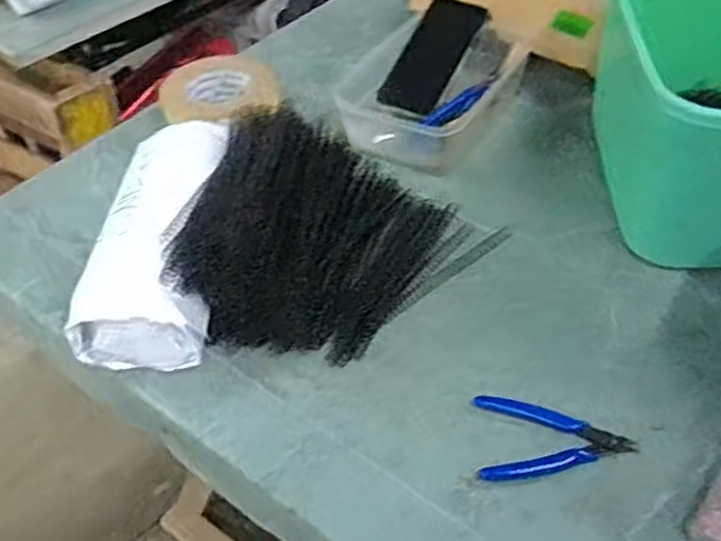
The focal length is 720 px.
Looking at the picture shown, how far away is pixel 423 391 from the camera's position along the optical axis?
1.945ft

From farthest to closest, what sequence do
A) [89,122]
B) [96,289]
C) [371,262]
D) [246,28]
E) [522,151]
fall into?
[246,28] → [89,122] → [522,151] → [371,262] → [96,289]

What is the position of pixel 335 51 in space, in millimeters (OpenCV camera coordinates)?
(-32, -286, 955)

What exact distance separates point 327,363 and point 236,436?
0.096 meters

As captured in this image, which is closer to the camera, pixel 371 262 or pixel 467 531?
pixel 467 531

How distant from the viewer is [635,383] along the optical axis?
58.4 cm

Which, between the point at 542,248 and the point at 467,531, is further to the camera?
the point at 542,248

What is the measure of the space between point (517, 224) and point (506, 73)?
198 millimetres

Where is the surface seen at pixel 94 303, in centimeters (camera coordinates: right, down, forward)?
(-21.3, 2.7, 59.6)

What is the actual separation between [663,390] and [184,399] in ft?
1.316

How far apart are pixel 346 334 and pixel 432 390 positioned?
9.0 centimetres

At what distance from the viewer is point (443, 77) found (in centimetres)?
87.3

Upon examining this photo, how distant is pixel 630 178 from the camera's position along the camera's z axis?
0.661 meters

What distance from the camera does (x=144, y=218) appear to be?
0.629 metres

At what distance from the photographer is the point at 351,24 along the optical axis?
3.281ft

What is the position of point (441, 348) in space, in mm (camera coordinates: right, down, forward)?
(72, 69, 626)

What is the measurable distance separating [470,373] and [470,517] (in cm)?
12.9

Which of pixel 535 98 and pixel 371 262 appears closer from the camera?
pixel 371 262

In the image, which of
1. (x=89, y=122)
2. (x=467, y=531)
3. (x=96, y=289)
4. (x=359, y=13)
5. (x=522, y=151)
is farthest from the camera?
(x=89, y=122)

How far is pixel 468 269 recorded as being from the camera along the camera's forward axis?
68.8 centimetres

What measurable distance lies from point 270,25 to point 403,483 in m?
1.608

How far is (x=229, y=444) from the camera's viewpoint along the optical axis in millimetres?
577

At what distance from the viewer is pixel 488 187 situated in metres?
0.769
